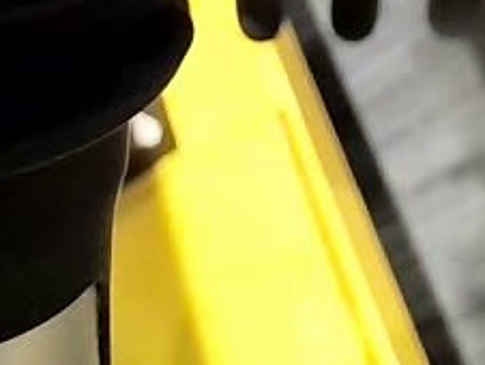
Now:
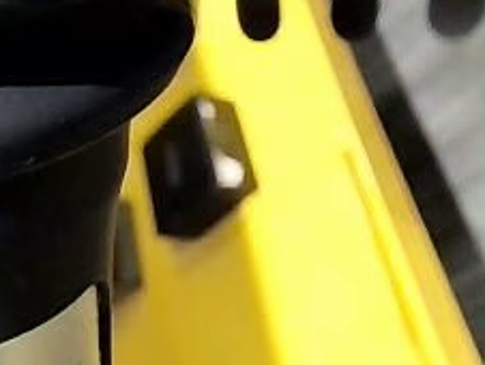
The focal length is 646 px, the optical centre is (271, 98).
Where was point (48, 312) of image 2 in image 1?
on the gripper
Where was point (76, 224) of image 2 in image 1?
on the gripper
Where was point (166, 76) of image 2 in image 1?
on the gripper
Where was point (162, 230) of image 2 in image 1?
hidden
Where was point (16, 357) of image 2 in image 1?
on the gripper
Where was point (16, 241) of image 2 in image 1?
on the gripper
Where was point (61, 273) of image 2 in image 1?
on the gripper
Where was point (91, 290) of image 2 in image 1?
on the gripper
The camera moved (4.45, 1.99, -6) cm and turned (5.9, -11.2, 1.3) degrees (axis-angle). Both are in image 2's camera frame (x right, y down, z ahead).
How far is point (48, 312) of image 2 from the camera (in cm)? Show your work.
In image 1: it moves with the camera, so can't triangulate
Estimated depth ~ 6.9 cm
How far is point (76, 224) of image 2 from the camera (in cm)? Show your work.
In image 1: it moves with the camera, so can't triangulate
Estimated depth ~ 6.7 cm
